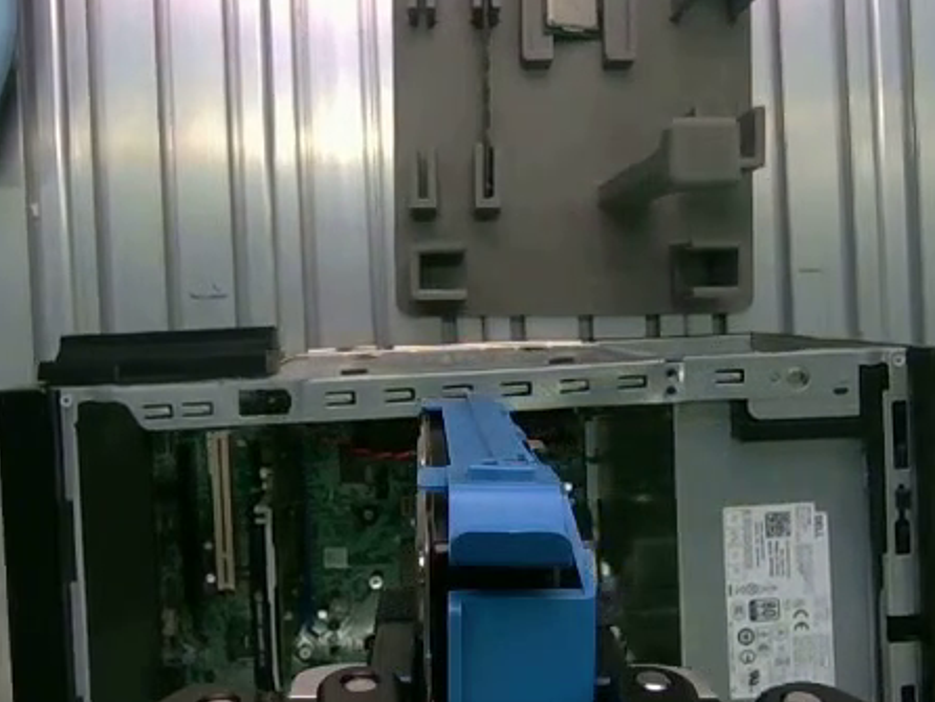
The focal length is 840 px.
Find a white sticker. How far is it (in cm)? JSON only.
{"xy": [776, 596], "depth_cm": 33.1}
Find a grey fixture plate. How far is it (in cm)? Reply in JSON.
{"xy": [579, 214], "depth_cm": 48.2}
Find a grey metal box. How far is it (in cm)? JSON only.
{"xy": [776, 464], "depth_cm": 33.1}
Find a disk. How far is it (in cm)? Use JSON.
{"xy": [508, 568], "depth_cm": 12.2}
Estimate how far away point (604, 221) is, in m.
0.482
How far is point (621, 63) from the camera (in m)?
0.472
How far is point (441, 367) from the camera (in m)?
0.340
